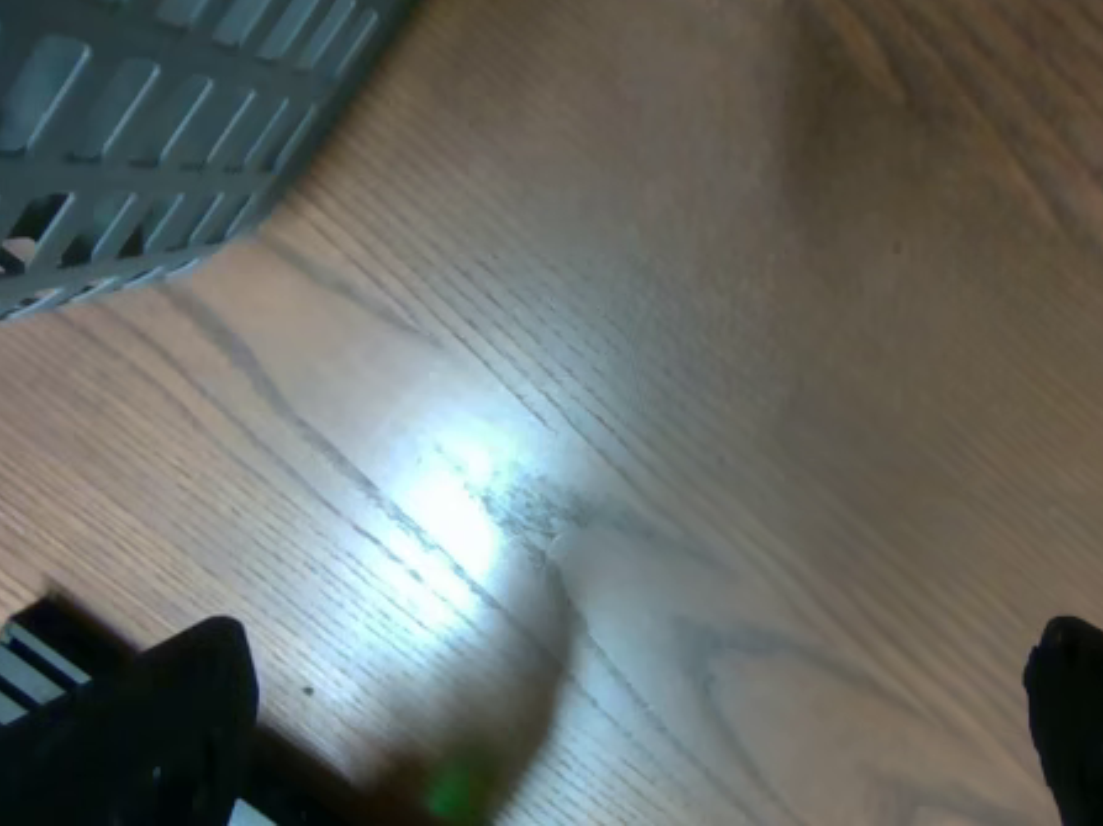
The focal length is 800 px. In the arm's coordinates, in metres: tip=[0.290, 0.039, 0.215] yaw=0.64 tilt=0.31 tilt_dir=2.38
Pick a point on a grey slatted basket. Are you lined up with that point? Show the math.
Grey slatted basket: at (97, 85)
Going straight down, the gripper lands at: (661, 383)
Offset right in the picture: about -0.116 m
Offset up in the picture: about 0.083 m
Picture right, in the arm's axes = (cos(yaw), sin(yaw)) = (cos(0.64), sin(0.64)) = (0.802, 0.597)
Picture up, in the arm's axes = (-sin(yaw), cos(yaw)) = (-0.597, 0.802)
Move = offset right * picture right + offset up * picture up = -0.116 * (0.802, 0.597) + 0.083 * (-0.597, 0.802) = (-0.143, -0.003) m
Target = tip + move = (0.290, 0.039) + (-0.143, -0.003) = (0.147, 0.036) m
Length of the move = sqrt((-0.143)^2 + (-0.003)^2) = 0.143 m
Lined up (within 0.02 m)? 0.143 >= 0.02, so no
